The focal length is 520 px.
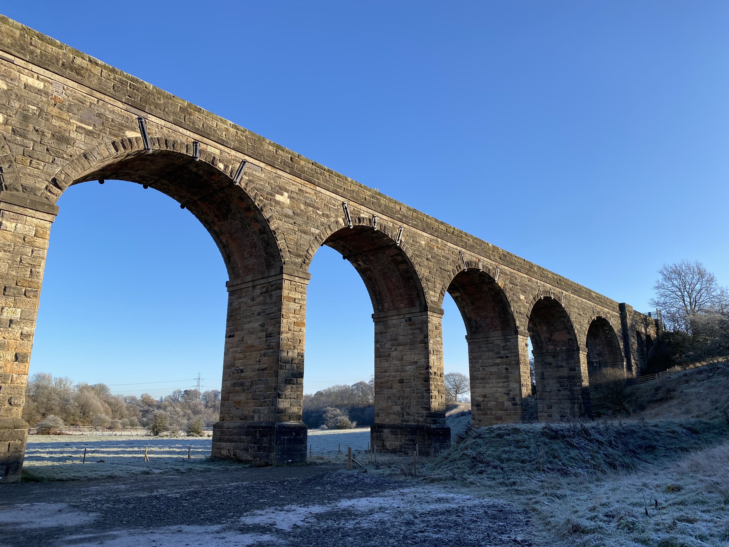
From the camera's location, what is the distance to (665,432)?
1689 centimetres

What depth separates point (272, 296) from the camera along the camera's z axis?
1463 cm

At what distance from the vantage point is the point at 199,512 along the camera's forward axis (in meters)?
7.59

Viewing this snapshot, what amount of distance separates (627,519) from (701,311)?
130 ft

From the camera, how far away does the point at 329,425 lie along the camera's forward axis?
60.0m

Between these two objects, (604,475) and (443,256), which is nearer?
(604,475)

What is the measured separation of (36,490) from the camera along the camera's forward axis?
884 centimetres

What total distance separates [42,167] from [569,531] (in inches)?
440

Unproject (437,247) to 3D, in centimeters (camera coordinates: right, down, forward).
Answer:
(289, -103, 2048)

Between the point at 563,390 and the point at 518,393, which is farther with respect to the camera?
the point at 563,390

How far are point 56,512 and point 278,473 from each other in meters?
5.46

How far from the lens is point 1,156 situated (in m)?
9.85

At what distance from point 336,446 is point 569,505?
22.7m

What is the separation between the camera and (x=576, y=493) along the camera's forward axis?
359 inches

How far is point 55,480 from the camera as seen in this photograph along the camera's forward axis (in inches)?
396

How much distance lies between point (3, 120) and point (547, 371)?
27.7 meters

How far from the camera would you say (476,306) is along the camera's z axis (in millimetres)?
24641

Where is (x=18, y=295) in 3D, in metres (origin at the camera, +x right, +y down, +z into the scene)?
(-6.40, 0.40, 9.62)

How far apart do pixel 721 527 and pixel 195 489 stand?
26.4 ft

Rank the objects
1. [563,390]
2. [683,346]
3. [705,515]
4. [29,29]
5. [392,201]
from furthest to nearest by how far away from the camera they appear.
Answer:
1. [683,346]
2. [563,390]
3. [392,201]
4. [29,29]
5. [705,515]

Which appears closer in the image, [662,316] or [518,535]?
[518,535]

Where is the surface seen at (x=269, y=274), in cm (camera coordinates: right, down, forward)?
(-271, 2, 1484)

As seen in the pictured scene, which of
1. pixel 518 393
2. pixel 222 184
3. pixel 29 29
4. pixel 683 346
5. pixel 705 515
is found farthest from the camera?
pixel 683 346
